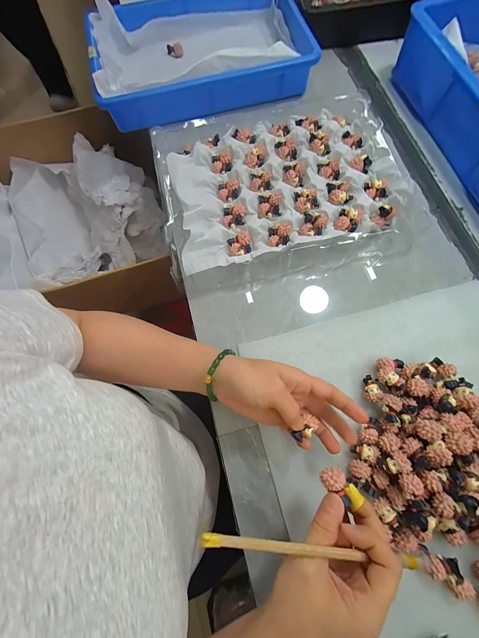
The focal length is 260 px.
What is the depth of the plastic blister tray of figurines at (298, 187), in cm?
38.5
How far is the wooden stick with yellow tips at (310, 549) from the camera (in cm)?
19.2
